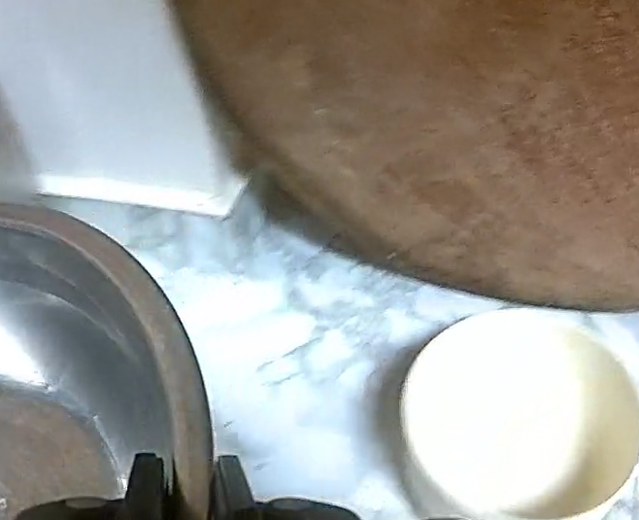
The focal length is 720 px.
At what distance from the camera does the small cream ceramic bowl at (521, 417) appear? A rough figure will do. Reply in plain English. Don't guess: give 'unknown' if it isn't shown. The depth is 36 cm.
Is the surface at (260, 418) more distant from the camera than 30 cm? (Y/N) Y
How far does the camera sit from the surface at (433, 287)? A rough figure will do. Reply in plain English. It's 44 cm away.
